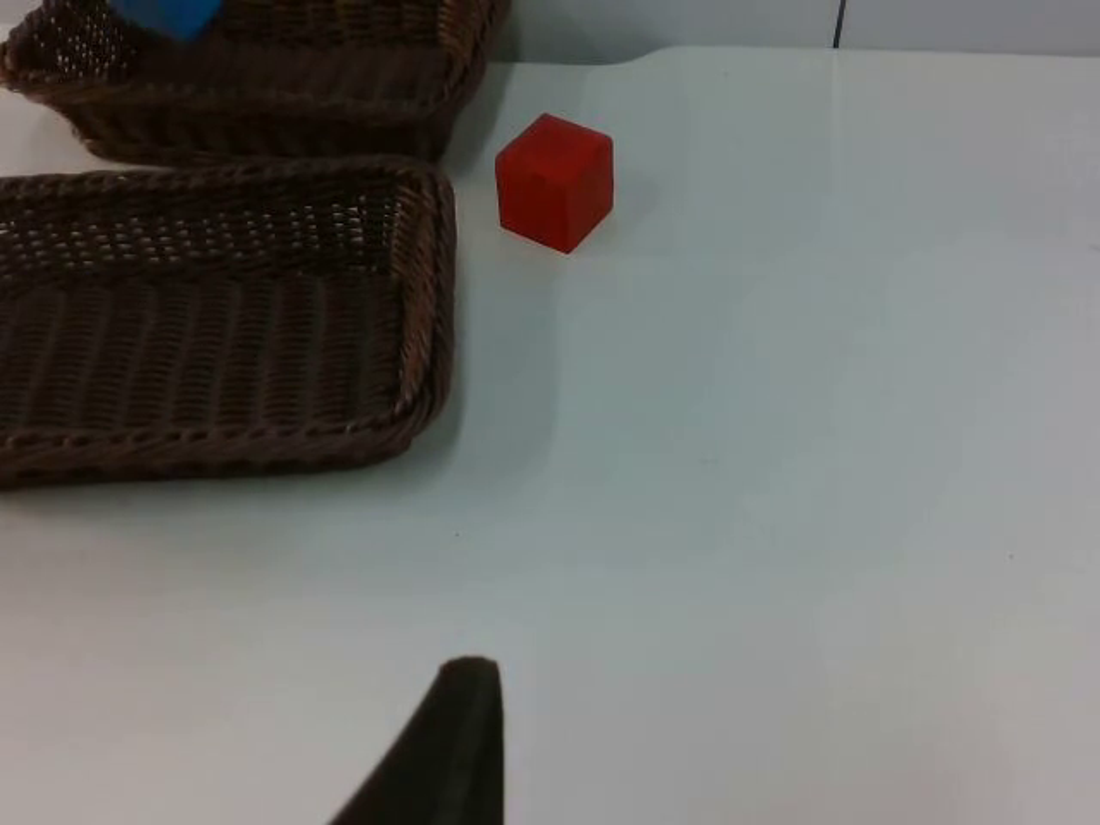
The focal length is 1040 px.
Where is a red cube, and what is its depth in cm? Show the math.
Location: (554, 179)
Endpoints: (532, 242), (575, 122)
Size in pixels = sqrt((575 - 532)^2 + (242 - 122)^2) = 127 px
Physical size: about 6.9 cm
Depth = focal length * physical size / size in pixels = 1040 * 6.9 / 127 = 56.5 cm
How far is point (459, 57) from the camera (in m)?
0.61
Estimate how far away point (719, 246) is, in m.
0.59
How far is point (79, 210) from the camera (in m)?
0.56
